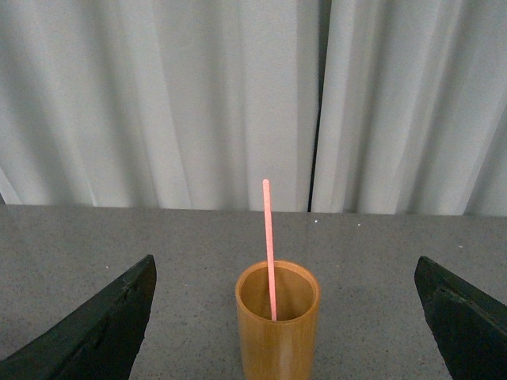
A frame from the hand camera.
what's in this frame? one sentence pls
A wrist-camera view of an orange-brown cup with a thin pink stick standing in it on a dark grey surface, with a pale curtain behind and black gripper fingers at the sides.
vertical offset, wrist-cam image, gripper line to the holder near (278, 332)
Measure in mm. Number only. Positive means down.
169
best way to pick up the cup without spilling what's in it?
Grip its sides, keep it upright
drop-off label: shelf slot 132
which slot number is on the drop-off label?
The label says slot 132.
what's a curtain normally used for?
Covering windows or blocking light
